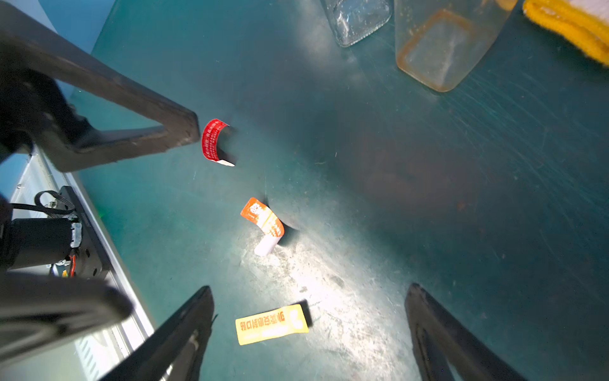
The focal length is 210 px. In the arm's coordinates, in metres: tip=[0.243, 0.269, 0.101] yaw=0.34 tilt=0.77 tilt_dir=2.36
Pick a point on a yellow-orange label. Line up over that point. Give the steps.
Yellow-orange label: at (282, 322)
Going straight down, the gripper lands at: (348, 266)
Offset right in the image: about -0.062 m
Offset up in the image: about -0.048 m
Image right, in the arm's axes = (cos(yaw), sin(yaw)) = (cos(0.34), sin(0.34)) = (0.943, 0.333)
Image up, in the arm's axes = (-sin(yaw), cos(yaw)) = (-0.333, 0.943)
Move = offset right * image right + offset up * image up = -0.062 * (0.943, 0.333) + (-0.048) * (-0.333, 0.943) = (-0.042, -0.066) m
New position = tip + move = (0.243, 0.269) + (-0.042, -0.066) = (0.201, 0.203) m
Length of the move = sqrt((-0.042)^2 + (-0.066)^2) = 0.078 m
Lined up before moving (within 0.02 m)? 0.078 >= 0.02, so no
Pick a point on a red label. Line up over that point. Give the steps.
Red label: at (216, 124)
Going straight down, the gripper lands at: (348, 266)
Offset right in the image: about -0.148 m
Offset up in the image: about 0.138 m
Image right, in the arm's axes = (cos(yaw), sin(yaw)) = (cos(0.34), sin(0.34)) = (0.943, 0.333)
Image up, in the arm's axes = (-sin(yaw), cos(yaw)) = (-0.333, 0.943)
Move = offset right * image right + offset up * image up = -0.148 * (0.943, 0.333) + 0.138 * (-0.333, 0.943) = (-0.186, 0.081) m
New position = tip + move = (0.243, 0.269) + (-0.186, 0.081) = (0.057, 0.350) m
Length of the move = sqrt((-0.186)^2 + 0.081^2) = 0.203 m
Lined up before moving (within 0.02 m)? 0.203 >= 0.02, so no
